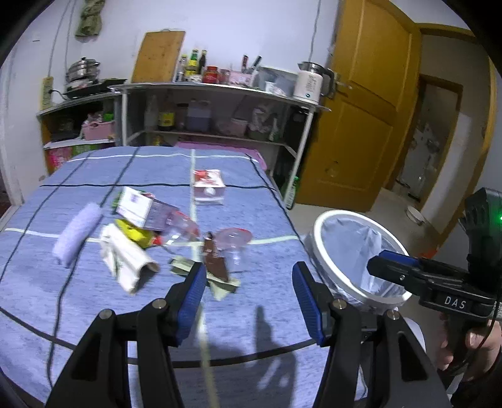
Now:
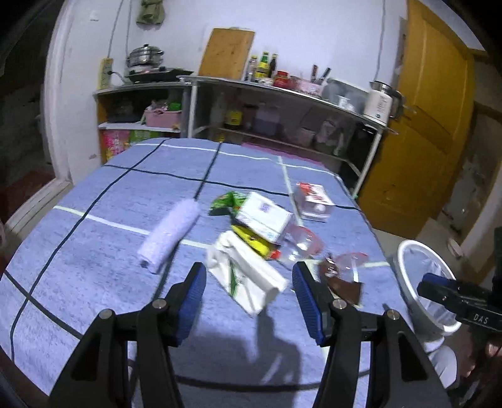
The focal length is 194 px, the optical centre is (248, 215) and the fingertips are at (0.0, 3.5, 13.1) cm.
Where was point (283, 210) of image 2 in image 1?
[146, 198]
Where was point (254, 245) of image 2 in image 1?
[130, 233]
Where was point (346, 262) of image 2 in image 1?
[224, 239]
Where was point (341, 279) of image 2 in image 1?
[213, 257]
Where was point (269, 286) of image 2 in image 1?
[134, 267]
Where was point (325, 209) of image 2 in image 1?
[216, 191]
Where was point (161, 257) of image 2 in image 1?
[67, 254]
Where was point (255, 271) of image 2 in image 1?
[123, 254]
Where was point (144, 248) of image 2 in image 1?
[55, 248]
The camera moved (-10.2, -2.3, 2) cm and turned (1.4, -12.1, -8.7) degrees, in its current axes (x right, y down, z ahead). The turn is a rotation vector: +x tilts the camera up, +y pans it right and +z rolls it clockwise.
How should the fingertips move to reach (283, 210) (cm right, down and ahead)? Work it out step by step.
Match in image 1: (146, 198)
Lens distortion: too large to triangulate
Estimated depth ≈ 19.4 cm
Right of the camera = (x - centre x) · depth / focal length = (283 - 248) · 19.4 / 194 = 3.5 cm
Down from the camera = (y - centre y) · depth / focal length = (210 - 215) · 19.4 / 194 = -0.5 cm
From the fingertips = (right, down, depth) - fingertips = (3.5, -0.5, 19.4) - (0.0, 3.5, 13.1) = (3.5, -4.0, 6.3) cm
Between the fingers? no
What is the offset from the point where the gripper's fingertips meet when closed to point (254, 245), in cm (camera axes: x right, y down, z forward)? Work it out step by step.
Match in image 1: (130, 233)
Lens distortion: too large to triangulate
Estimated depth ≈ 19.8 cm
Right of the camera = (x - centre x) · depth / focal length = (254 - 248) · 19.8 / 194 = 0.6 cm
Down from the camera = (y - centre y) · depth / focal length = (245 - 215) · 19.8 / 194 = 3.1 cm
From the fingertips = (right, down, depth) - fingertips = (0.6, 3.1, 19.8) - (0.0, 3.5, 13.1) = (0.6, -0.4, 6.7) cm
Between the fingers? no
